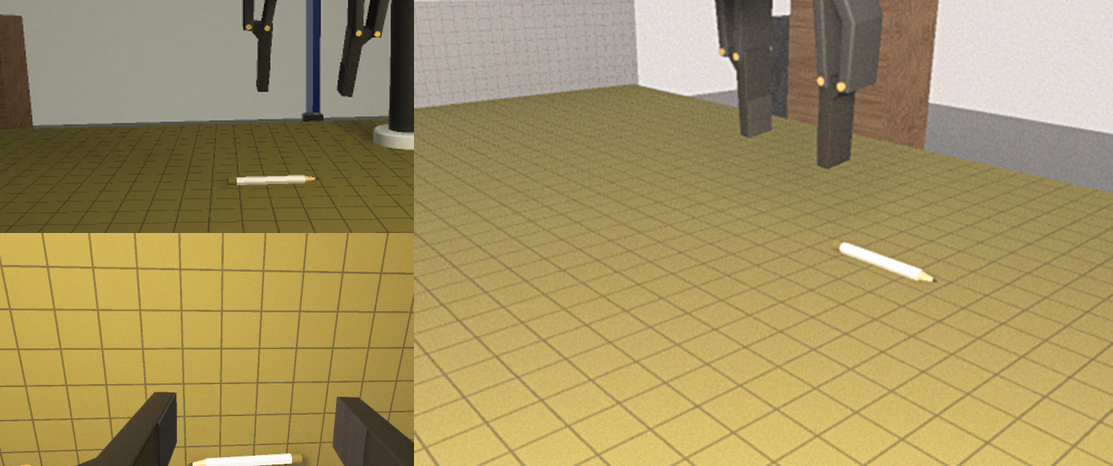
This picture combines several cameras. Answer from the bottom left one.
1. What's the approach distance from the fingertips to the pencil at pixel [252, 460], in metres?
About 0.134 m.
